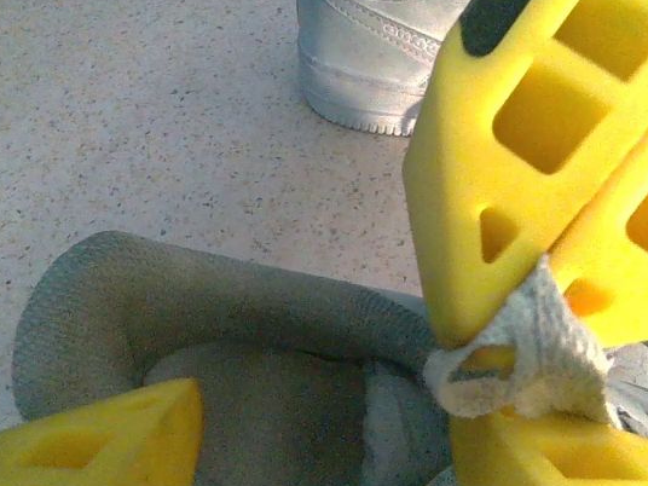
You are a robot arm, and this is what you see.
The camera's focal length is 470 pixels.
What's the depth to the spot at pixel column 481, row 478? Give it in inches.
3.1in.
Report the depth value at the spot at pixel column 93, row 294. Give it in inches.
4.2in.
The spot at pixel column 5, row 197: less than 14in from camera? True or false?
True.
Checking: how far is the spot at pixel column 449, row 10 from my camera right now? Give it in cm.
20.6cm.
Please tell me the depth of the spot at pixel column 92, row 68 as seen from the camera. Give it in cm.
32.3cm.
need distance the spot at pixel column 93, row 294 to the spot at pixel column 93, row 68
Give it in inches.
10.9in.
